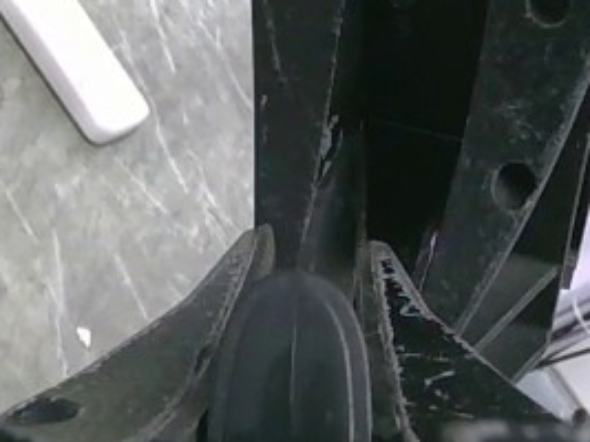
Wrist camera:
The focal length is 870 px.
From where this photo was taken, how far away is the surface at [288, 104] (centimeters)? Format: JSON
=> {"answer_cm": 16.8}
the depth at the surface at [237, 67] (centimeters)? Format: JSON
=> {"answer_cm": 69.2}
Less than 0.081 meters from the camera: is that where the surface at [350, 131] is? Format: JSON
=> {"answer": false}
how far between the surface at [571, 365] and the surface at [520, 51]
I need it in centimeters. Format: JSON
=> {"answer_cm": 92.4}
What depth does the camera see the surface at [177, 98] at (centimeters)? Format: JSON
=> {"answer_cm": 59.5}
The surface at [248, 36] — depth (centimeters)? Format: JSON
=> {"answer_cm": 73.7}
